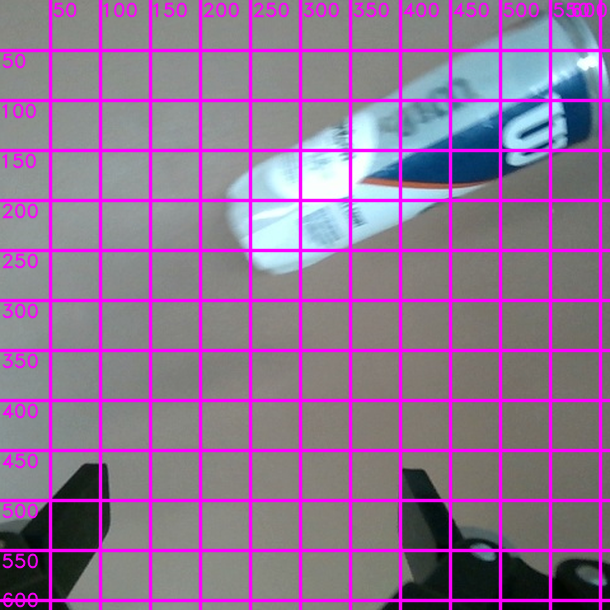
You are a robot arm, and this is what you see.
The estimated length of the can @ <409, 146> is twenty-two centimetres.
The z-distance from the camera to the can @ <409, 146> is twenty-seven centimetres.
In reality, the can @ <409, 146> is seven centimetres wide.
